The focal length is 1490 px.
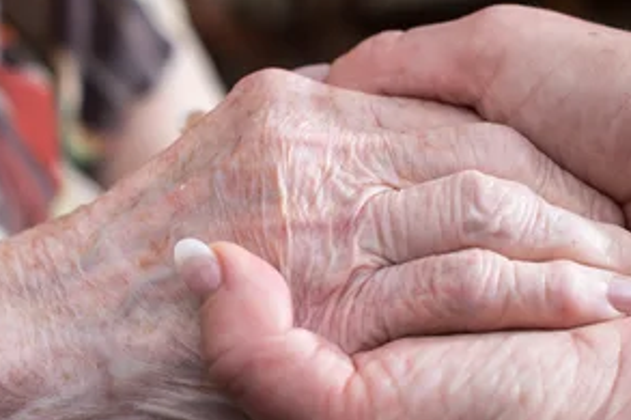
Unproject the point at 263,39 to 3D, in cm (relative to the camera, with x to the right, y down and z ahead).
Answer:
(-12, -41, 359)

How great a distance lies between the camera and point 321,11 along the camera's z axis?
3.53m

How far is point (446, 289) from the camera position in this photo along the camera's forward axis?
2.42 ft

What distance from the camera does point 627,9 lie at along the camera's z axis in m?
3.68

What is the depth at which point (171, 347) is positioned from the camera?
0.73 meters

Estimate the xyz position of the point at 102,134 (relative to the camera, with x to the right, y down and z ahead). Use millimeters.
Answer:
(-154, -55, 1087)

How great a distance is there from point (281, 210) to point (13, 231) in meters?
0.26

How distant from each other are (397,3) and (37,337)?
3105 mm

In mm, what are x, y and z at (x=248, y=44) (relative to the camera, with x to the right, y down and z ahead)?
(-153, -381, 3427)

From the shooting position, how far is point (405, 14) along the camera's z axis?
3.75 meters

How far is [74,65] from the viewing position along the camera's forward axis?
1076mm

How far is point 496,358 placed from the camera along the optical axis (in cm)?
69

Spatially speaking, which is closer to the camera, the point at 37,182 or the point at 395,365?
the point at 395,365

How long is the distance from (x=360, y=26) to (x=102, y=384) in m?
3.00

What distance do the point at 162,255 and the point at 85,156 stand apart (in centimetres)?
37

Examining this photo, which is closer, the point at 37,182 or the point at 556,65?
the point at 556,65

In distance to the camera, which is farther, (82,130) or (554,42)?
(82,130)

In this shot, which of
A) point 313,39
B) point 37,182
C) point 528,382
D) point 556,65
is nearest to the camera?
point 528,382

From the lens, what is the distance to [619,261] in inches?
30.9

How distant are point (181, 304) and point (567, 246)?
0.20m

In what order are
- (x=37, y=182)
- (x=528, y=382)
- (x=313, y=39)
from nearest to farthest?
(x=528, y=382) < (x=37, y=182) < (x=313, y=39)

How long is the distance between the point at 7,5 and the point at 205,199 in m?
0.45

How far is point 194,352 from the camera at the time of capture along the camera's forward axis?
0.73 m
